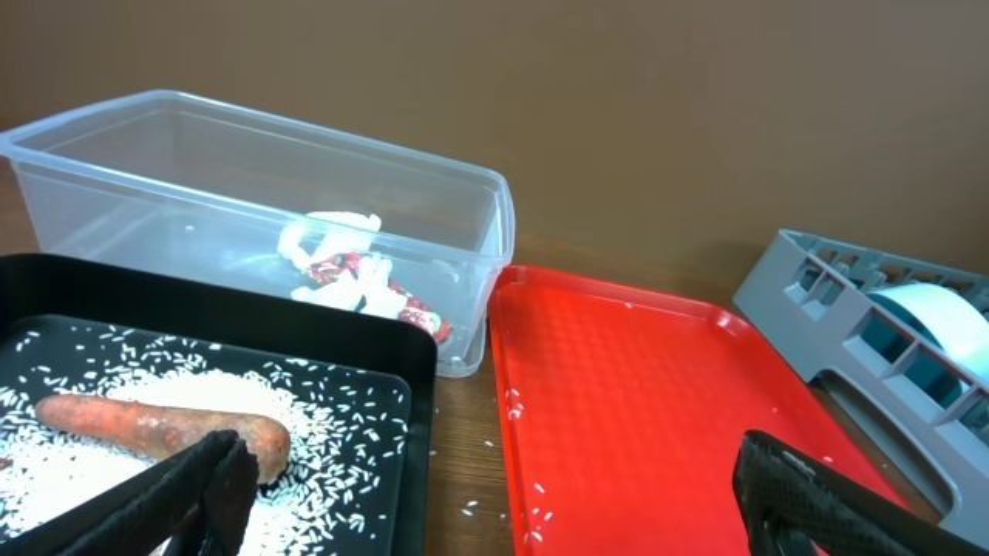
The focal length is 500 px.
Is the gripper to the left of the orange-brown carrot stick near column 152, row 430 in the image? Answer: no
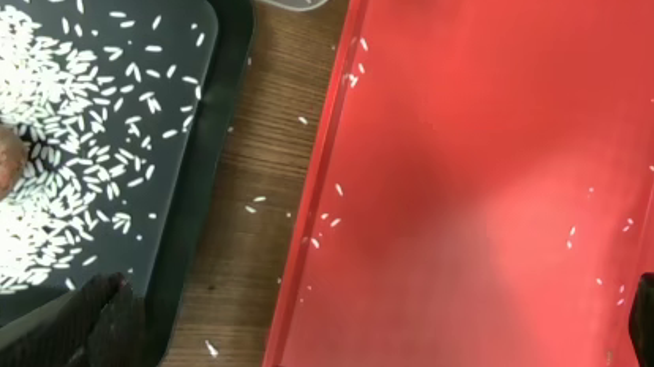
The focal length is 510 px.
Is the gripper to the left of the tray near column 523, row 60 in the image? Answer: yes
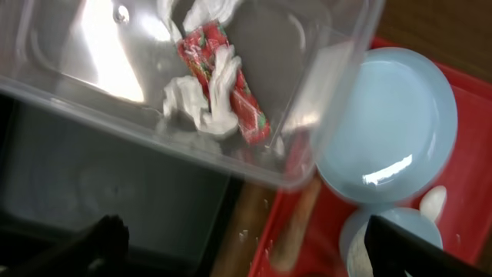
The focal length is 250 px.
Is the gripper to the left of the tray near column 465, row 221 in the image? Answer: yes
